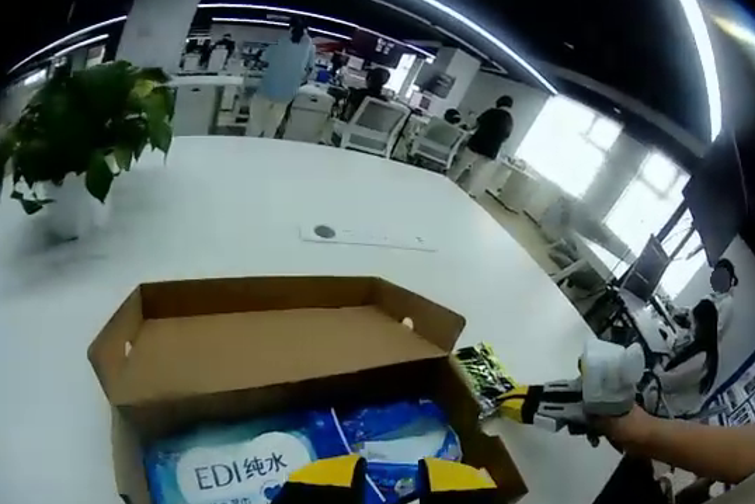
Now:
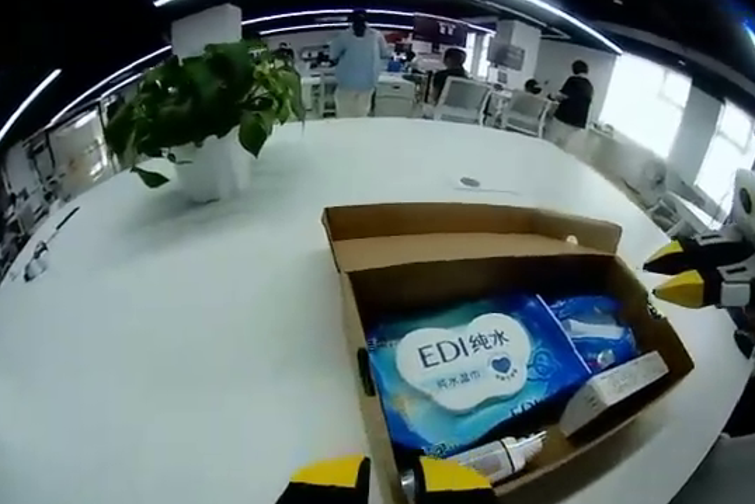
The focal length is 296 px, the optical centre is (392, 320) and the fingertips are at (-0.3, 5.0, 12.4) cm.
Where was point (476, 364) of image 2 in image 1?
[248, 491]
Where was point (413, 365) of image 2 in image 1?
[190, 485]
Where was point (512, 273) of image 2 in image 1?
[302, 389]
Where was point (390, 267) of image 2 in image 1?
[159, 399]
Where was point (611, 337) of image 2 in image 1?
[414, 462]
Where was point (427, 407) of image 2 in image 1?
out of view
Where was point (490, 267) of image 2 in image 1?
[270, 389]
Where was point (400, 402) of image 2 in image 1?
out of view
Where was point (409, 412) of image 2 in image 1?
out of view
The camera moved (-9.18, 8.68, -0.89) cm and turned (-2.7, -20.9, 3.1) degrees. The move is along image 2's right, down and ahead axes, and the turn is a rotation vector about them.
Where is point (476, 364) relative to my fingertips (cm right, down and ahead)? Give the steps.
Match in image 1: (248, 491)
Lens distortion: too large to triangulate
Depth ≈ 21.2 cm
Right of the camera ≈ 6.2 cm
Down from the camera ≈ 3.2 cm
From the fingertips = (right, down, depth) - fingertips = (6.2, 3.2, 21.2) - (-0.3, 5.0, 12.4) = (6.5, -1.8, 8.8) cm
Between the fingers? no
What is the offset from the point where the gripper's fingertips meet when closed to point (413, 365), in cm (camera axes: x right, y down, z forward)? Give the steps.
Match in image 1: (190, 485)
Lens distortion: too large to triangulate
Depth ≈ 21.2 cm
Right of the camera = (x - centre x) · depth / focal length = (413 - 392) · 21.2 / 296 = 1.5 cm
Down from the camera = (y - centre y) · depth / focal length = (365 - 320) · 21.2 / 296 = 3.2 cm
From the fingertips = (right, down, depth) - fingertips = (1.5, 3.2, 21.2) - (-0.3, 5.0, 12.4) = (1.8, -1.8, 8.8) cm
Between the fingers? no
